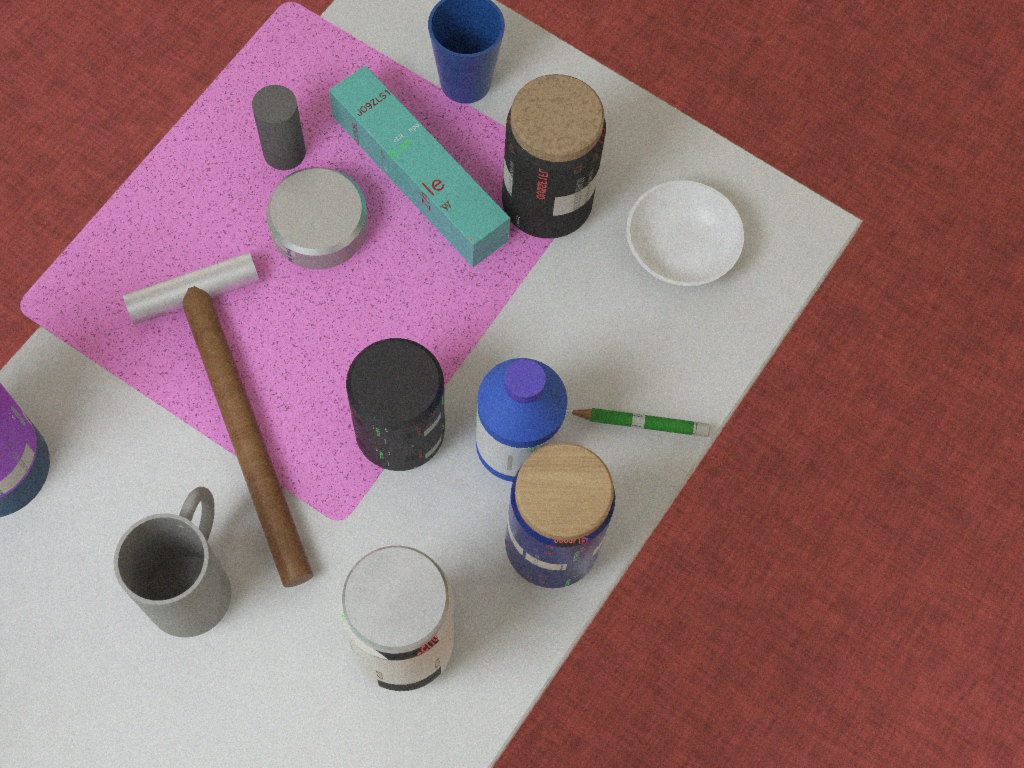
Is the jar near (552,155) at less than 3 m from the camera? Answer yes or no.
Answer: Yes
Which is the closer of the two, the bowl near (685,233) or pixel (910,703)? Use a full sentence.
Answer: Between the bowl near (685,233) and pixel (910,703), the lens is nearest to the bowl near (685,233).
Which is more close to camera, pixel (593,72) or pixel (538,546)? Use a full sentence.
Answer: Between pixel (538,546) and pixel (593,72), the nearer to the camera turns out to be pixel (538,546).
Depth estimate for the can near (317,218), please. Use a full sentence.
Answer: The camera sees the can near (317,218) at a depth of 1.22 m.
